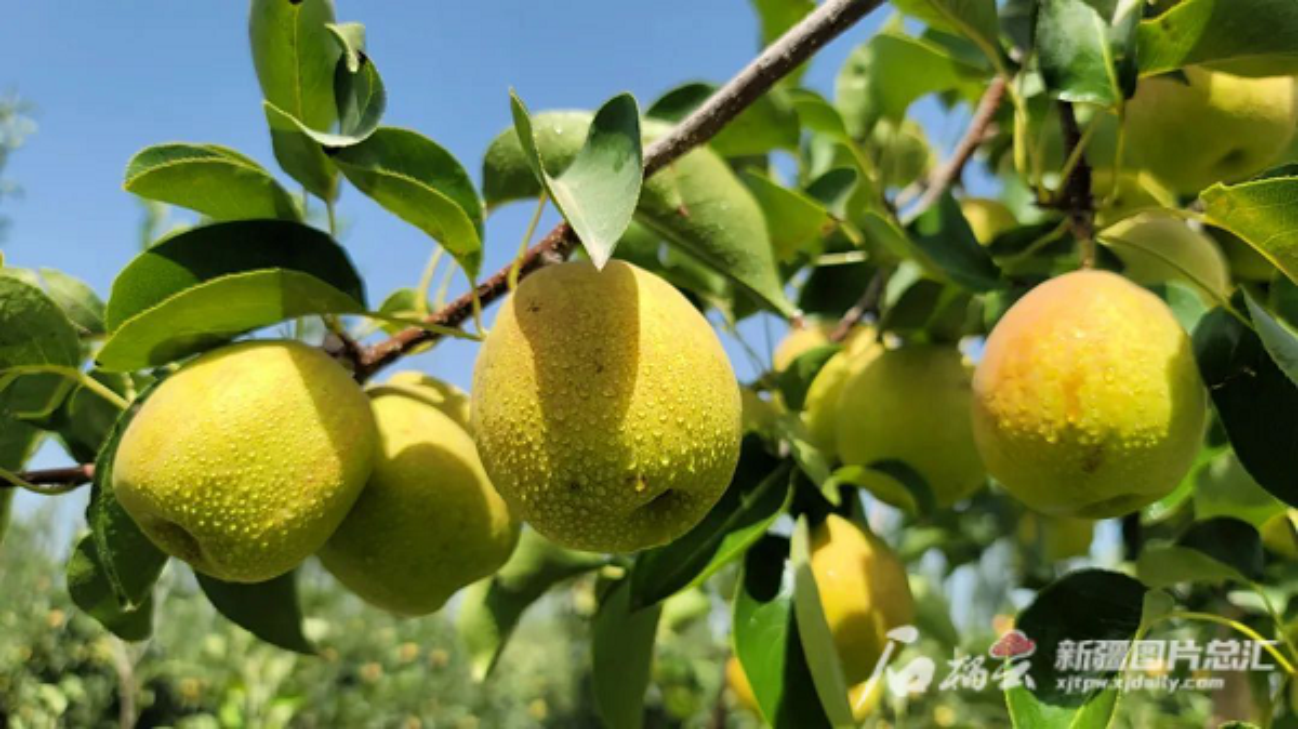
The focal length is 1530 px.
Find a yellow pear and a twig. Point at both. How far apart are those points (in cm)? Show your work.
Yellow pear: pixel (606, 407), depth ≈ 38.9 cm
Twig: pixel (1078, 187), depth ≈ 54.0 cm
Difference across the image ≈ 17.8 cm
Depth difference = 54.0 - 38.9 = 15.1 cm
Distance = √(difference across the image² + depth difference²) = √(17.8² + 15.1²) = 23.3 cm
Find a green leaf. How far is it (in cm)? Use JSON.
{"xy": [665, 202], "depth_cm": 48.8}
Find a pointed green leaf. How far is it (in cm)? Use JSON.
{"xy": [219, 316], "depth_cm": 45.6}
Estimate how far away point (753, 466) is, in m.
0.56
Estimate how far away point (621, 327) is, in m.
0.40
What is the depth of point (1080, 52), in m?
0.50
